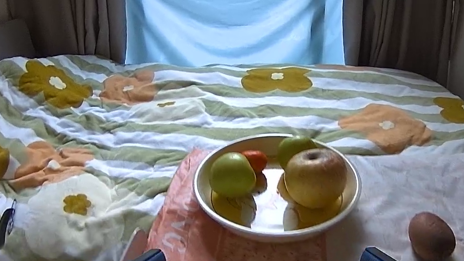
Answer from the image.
Operator: Which horizontal direction in the frame leads the russet apple at (315,174) to the green apple at (231,172)?
Robot: Left
Operator: The russet apple at (315,174) narrower than 3 centimeters? Reply YES or NO.
Robot: NO
Operator: Does the green apple at (231,172) have a width larger than 10 centimeters? Reply YES or NO.
Robot: NO
